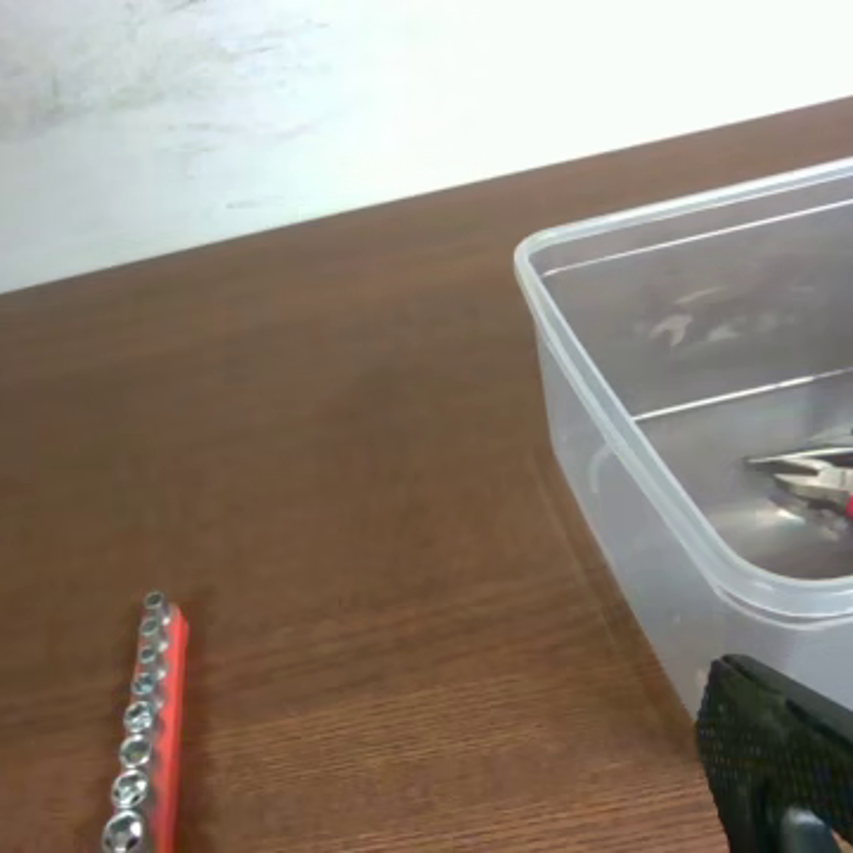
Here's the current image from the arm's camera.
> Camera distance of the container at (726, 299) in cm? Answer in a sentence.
Relative to the camera, the container at (726, 299) sits at a depth of 31.6 cm.
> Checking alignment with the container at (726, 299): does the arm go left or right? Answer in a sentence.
The container at (726, 299) is positioned to the gripper's right.
